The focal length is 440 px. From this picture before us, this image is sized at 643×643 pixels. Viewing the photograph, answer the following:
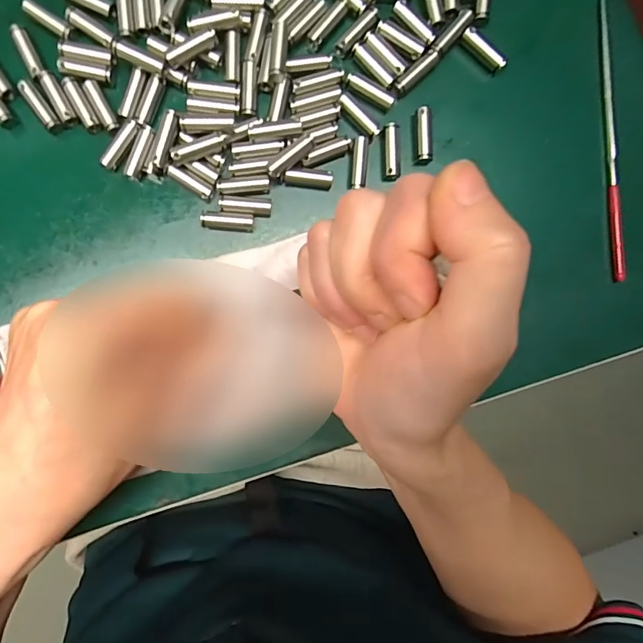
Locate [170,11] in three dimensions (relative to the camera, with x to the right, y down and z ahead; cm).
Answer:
(-6.9, -14.0, 19.6)

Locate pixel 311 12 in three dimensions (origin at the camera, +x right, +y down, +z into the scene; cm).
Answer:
(-0.5, -14.4, 20.7)

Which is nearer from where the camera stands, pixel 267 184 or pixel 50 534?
pixel 50 534

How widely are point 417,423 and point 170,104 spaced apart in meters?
0.185

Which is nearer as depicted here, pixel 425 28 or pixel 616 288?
pixel 425 28

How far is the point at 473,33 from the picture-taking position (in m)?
0.212

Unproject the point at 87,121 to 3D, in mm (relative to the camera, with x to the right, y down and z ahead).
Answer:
(-109, -93, 198)

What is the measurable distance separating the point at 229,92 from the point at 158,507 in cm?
20.0

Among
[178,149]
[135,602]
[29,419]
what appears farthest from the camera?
[135,602]

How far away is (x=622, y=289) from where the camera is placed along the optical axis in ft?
0.770

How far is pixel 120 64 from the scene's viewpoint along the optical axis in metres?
0.205

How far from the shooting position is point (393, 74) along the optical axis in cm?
21.1

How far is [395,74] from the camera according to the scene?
211mm

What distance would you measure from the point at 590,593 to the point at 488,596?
0.070 metres

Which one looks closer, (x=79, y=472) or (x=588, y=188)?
(x=79, y=472)

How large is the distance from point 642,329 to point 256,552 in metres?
0.254

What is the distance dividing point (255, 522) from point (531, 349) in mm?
215

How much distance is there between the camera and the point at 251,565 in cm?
26.7

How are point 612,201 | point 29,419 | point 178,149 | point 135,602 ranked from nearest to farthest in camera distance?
point 29,419 → point 178,149 → point 612,201 → point 135,602

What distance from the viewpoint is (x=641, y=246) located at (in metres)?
0.237

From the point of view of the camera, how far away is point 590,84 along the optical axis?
22.6 cm

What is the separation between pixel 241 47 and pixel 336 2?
0.050 m

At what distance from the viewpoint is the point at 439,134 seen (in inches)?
8.60
